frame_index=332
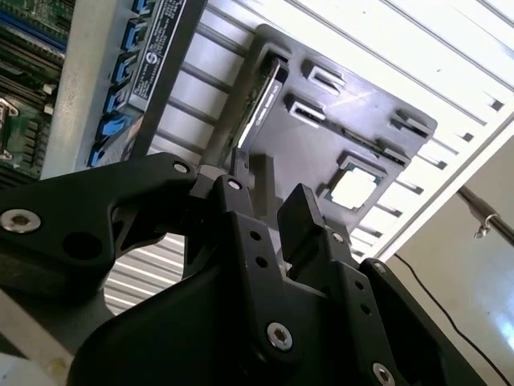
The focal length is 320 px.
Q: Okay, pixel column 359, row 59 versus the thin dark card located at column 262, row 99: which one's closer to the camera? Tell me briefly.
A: the thin dark card located at column 262, row 99
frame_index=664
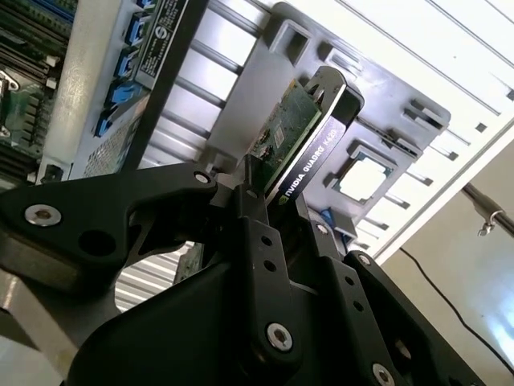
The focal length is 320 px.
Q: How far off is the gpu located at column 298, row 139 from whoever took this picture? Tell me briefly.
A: It's about 12.2cm away.
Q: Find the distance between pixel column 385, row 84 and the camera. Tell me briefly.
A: About 31.5cm.
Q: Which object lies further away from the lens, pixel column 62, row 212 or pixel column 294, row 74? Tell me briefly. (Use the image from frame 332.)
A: It's pixel column 294, row 74.
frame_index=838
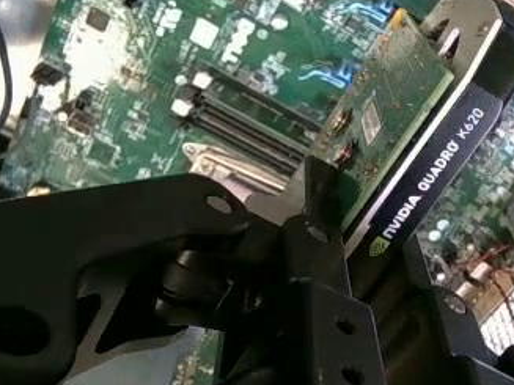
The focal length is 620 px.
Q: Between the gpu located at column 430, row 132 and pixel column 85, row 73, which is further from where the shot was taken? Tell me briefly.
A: Pixel column 85, row 73 is deeper.
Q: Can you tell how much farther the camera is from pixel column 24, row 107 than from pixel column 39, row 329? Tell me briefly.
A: I'd say 30.5cm.
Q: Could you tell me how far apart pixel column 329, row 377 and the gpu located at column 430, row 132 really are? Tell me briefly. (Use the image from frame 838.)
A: Around 6.0cm, point to point.
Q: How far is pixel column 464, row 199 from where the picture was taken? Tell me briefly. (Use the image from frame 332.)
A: Estimated at 57.4cm.
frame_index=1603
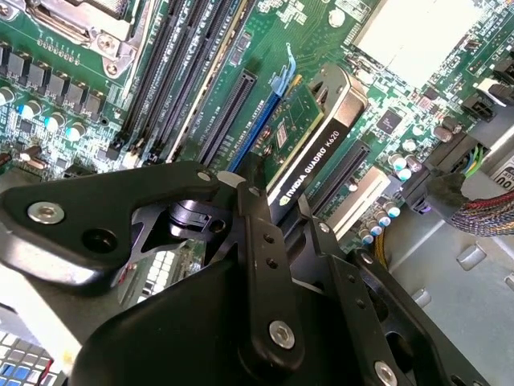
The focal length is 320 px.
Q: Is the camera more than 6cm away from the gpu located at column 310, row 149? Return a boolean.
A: True
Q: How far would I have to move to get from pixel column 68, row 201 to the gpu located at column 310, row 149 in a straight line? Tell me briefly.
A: I'd say 8.2cm.
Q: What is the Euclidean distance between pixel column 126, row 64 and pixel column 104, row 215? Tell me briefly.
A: Approximately 13.1cm.
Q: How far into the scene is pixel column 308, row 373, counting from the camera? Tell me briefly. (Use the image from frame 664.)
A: 6.5cm.
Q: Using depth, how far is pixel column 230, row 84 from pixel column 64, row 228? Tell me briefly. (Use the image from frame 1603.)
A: Straight line: 13.7cm.
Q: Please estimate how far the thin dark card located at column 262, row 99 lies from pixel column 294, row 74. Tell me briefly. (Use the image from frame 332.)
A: Somewhere around 8.0cm.
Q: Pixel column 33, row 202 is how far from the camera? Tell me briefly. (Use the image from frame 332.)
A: Around 6.8cm.
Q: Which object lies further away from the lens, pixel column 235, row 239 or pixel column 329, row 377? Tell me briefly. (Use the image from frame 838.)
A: Pixel column 235, row 239 is farther.
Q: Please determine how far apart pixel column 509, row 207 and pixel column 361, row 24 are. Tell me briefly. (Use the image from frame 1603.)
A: Around 11.2cm.
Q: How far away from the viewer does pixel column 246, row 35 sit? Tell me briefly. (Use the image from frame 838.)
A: About 34.7cm.
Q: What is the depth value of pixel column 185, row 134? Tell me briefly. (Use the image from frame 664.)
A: I'd estimate 35.3cm.
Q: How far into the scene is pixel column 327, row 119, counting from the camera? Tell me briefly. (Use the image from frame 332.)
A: Somewhere near 33.7cm.
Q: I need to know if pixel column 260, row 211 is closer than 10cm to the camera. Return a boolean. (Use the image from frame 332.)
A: False
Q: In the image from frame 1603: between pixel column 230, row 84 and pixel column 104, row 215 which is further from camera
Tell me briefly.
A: Pixel column 230, row 84 is further.
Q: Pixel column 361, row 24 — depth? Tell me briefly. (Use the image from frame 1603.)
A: Roughly 16.6cm from the viewpoint.
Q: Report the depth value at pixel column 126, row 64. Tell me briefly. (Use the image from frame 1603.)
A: It's about 17.2cm away.
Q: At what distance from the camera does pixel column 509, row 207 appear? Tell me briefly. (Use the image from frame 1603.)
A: Roughly 13.0cm from the viewpoint.
